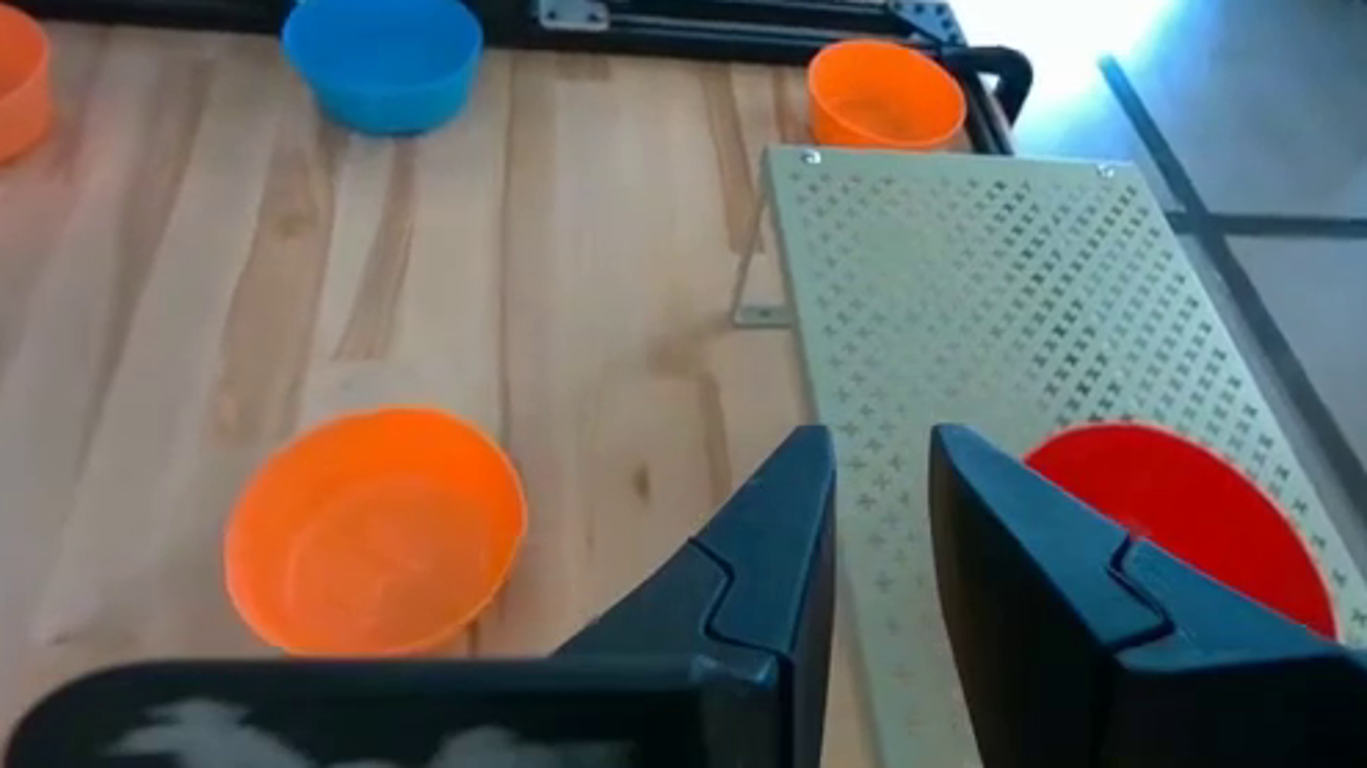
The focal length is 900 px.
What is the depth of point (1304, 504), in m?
0.387
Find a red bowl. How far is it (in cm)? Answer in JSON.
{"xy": [1130, 468], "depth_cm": 33.6}
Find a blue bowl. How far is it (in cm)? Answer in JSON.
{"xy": [382, 37], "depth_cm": 62.8}
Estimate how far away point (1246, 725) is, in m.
0.045
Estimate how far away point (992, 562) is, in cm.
8.3
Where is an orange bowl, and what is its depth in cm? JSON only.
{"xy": [374, 531], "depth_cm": 42.7}
